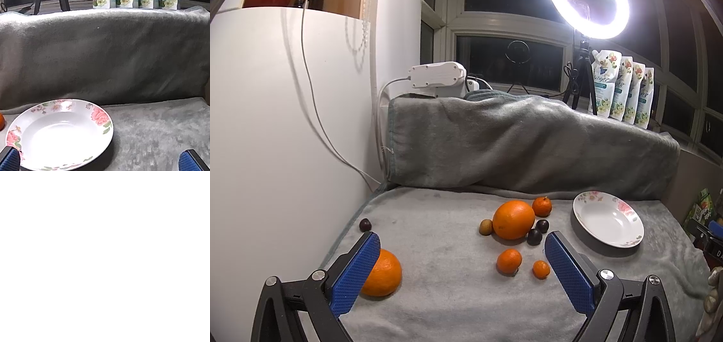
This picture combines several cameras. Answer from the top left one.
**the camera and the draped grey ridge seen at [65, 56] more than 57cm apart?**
No

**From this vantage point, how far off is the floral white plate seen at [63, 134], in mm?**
322mm

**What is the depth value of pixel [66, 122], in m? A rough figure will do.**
0.35m

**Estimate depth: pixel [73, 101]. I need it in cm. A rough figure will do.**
37cm

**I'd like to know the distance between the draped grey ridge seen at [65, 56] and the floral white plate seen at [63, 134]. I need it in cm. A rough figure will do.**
15cm

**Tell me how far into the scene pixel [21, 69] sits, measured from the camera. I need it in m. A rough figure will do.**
0.35m

